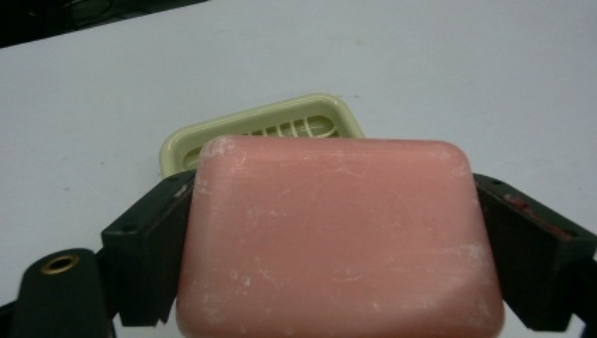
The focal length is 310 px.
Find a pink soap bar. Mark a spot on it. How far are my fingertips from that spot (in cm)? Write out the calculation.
Where the fingertips would meet: pixel (324, 189), depth ≈ 11.4 cm
Pink soap bar: pixel (338, 249), depth ≈ 6.8 cm
Forward = object depth - fingertip depth = 6.8 - 11.4 = -4.6 cm
Right of the fingertips ≈ -0.1 cm
Down from the fingertips ≈ 1.1 cm
Total distance = √(forward² + right² + down²) = √((-4.6)² + (-0.1)² + 1.1²) = 4.7 cm
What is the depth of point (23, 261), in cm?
18.0
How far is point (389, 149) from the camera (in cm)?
7.9
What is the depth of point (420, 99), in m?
0.247
